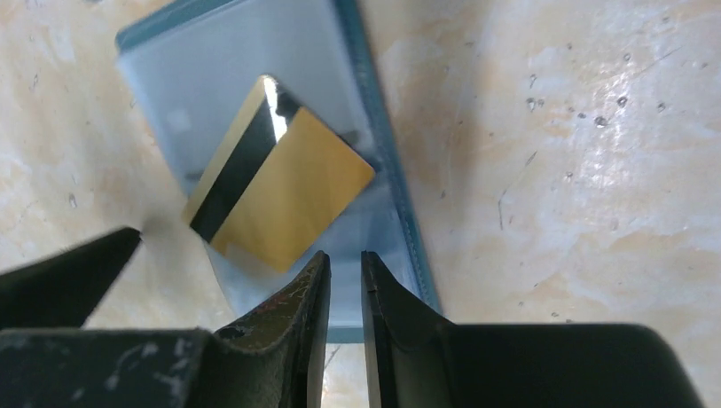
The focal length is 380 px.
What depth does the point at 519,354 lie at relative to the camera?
1.27 inches

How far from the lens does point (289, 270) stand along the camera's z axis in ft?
0.568

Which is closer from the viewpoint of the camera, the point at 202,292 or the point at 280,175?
the point at 280,175

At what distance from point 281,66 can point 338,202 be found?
55 mm

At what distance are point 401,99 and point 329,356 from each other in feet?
0.438

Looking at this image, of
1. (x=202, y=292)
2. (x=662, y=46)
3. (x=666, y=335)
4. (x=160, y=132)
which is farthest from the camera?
(x=202, y=292)

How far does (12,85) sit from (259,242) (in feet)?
0.511

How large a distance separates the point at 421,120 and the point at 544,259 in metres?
0.068

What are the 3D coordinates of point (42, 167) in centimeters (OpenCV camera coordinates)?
(-17.9, -2.1, 21.1)

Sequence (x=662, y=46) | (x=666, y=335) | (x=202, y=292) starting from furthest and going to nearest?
1. (x=202, y=292)
2. (x=666, y=335)
3. (x=662, y=46)

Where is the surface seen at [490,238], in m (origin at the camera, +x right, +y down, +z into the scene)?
(0.049, 0.013, 0.143)

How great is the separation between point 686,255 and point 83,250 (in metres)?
0.239

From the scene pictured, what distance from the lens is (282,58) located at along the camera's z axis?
138mm

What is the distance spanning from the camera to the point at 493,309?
15.5 cm

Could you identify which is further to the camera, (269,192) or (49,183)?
(49,183)

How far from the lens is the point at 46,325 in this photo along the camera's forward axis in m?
0.166

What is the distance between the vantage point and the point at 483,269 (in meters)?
0.149

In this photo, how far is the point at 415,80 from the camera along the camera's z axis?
0.130 metres

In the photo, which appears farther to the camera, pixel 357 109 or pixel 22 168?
pixel 22 168

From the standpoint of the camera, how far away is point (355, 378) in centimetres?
19.7

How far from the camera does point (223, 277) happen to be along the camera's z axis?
196mm

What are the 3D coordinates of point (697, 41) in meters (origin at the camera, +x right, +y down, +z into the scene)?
(0.091, -0.044, 0.103)

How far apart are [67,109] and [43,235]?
98 mm
